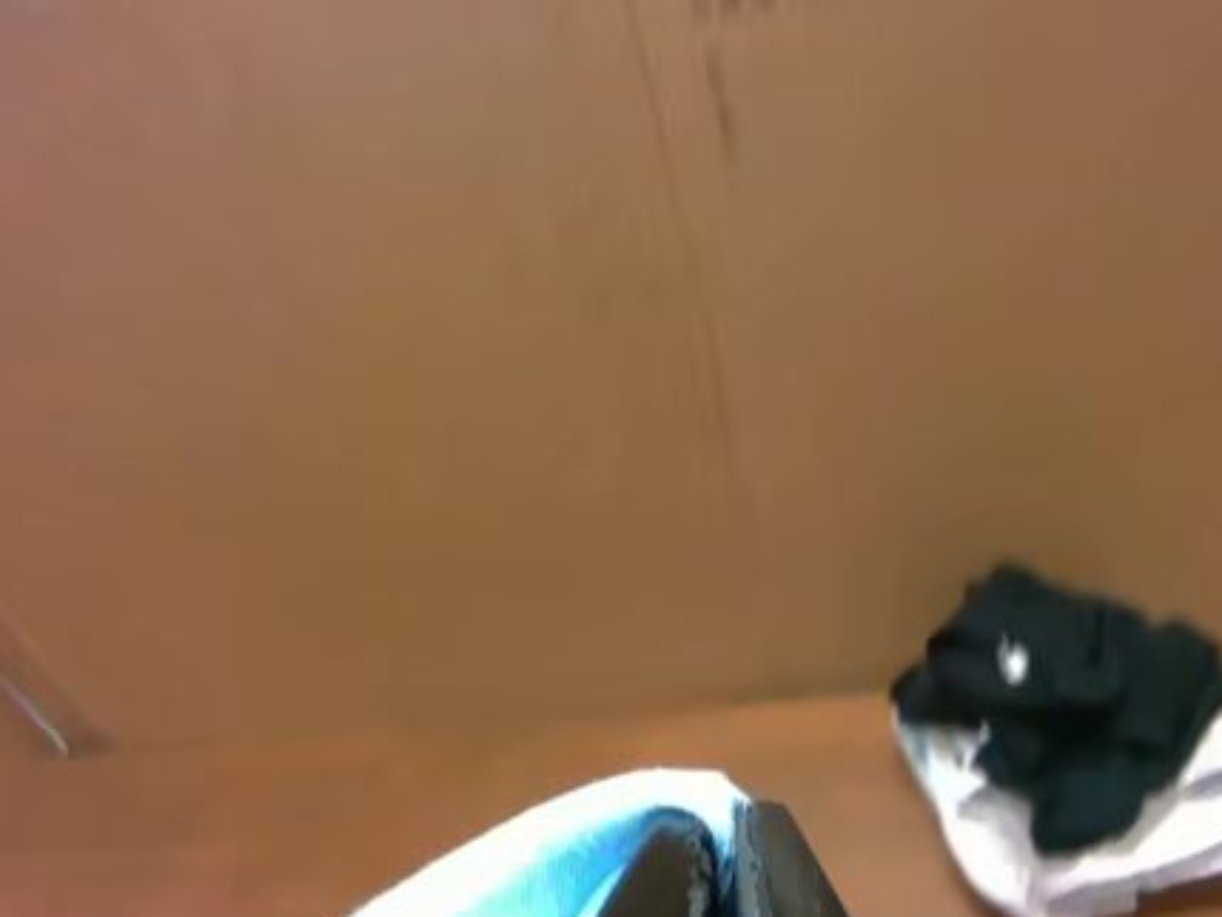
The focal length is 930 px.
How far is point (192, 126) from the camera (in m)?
0.681
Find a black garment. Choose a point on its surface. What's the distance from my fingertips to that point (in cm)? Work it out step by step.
Where the fingertips would meet: pixel (718, 848), depth: about 9.5 cm
Black garment: pixel (1092, 687), depth: about 67.2 cm
Forward = object depth - fingertip depth = 67.2 - 9.5 = 57.7 cm
Right of the fingertips: about 27.1 cm
Down from the fingertips: about 9.6 cm
Total distance = sqrt(forward^2 + right^2 + down^2) = sqrt(57.7^2 + 27.1^2 + 9.6^2) = 64.5 cm
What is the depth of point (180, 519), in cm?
89.3
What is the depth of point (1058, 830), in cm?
63.9
